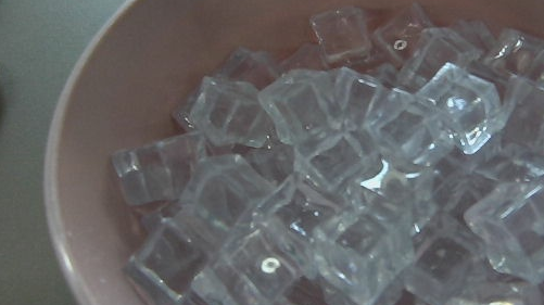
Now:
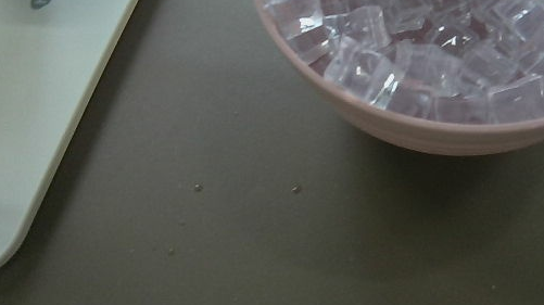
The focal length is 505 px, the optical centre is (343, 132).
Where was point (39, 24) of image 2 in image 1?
out of view
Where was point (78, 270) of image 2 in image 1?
out of view
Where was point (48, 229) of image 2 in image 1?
out of view
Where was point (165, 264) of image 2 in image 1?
out of view
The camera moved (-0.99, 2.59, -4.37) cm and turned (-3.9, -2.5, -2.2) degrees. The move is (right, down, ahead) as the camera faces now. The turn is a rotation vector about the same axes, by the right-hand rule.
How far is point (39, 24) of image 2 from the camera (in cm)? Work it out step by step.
In image 1: out of view, so can't triangulate
Estimated depth ≈ 34.1 cm
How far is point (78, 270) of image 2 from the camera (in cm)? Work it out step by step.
In image 1: out of view, so can't triangulate
Estimated depth ≈ 25.2 cm
